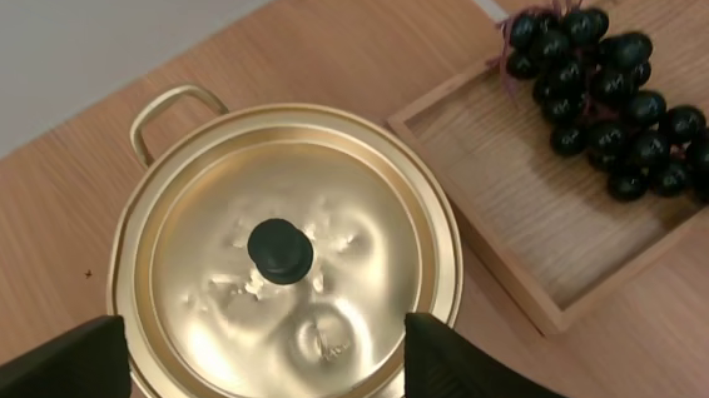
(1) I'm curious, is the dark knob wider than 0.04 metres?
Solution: nope
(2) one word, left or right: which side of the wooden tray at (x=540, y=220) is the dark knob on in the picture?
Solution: left
